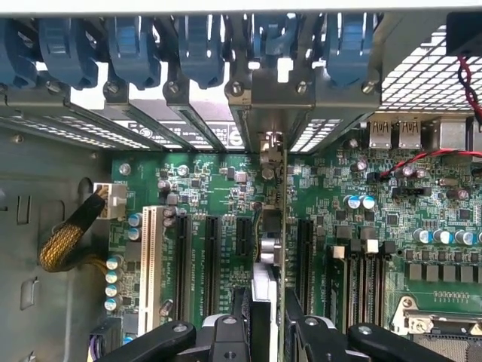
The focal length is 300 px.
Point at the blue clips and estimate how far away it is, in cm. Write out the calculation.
Position in the image: (202, 45)
Endpoints: (179, 53), (221, 50)
Size in the image = sqrt((221 - 179)**2 + (53 - 50)**2) = 42 px
Actual size ~ 1.2 cm
Depth = focal length * actual size / size in the image = 300 * 1.2 / 42 = 8.6 cm
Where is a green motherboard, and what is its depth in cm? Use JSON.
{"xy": [202, 188], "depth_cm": 20.6}
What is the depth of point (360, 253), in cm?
18.7
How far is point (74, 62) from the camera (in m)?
0.085
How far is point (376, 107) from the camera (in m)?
0.092
